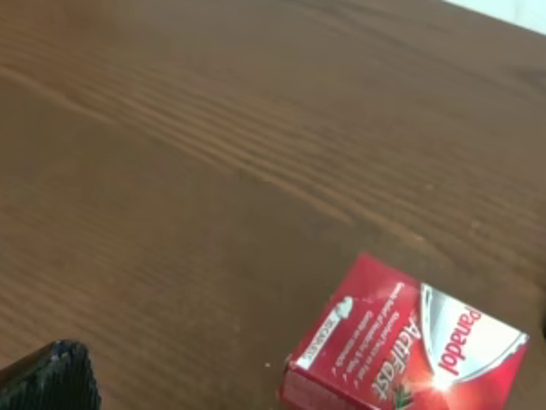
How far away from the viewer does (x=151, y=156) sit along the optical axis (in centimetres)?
37.0

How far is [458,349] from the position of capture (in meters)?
0.247

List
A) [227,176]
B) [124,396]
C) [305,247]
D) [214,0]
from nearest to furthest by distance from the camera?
1. [124,396]
2. [305,247]
3. [227,176]
4. [214,0]

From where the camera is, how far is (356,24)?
0.522m

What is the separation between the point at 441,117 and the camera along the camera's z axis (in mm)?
431

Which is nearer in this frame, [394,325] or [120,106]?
[394,325]

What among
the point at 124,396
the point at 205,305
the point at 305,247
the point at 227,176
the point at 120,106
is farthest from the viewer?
the point at 120,106

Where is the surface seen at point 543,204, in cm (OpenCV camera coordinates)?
(17.8, 0.0, 36.8)

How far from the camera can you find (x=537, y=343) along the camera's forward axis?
292 mm

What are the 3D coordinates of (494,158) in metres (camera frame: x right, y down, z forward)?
(0.157, -0.032, 0.399)

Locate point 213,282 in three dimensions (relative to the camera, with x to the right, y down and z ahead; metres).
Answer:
(-0.028, 0.038, 0.306)

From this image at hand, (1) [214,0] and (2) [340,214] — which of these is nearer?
(2) [340,214]

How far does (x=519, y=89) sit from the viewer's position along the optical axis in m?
0.471

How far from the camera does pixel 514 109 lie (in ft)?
1.467

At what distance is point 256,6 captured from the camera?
0.527m

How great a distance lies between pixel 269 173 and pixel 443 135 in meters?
0.136

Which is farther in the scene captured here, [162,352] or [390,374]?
[162,352]

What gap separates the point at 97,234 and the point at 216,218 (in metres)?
0.062

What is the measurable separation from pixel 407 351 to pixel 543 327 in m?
0.101

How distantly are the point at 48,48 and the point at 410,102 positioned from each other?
0.883 feet

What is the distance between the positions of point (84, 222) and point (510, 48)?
40.6 cm

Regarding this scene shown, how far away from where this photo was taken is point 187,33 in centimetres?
48.0

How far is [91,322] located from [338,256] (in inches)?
4.93
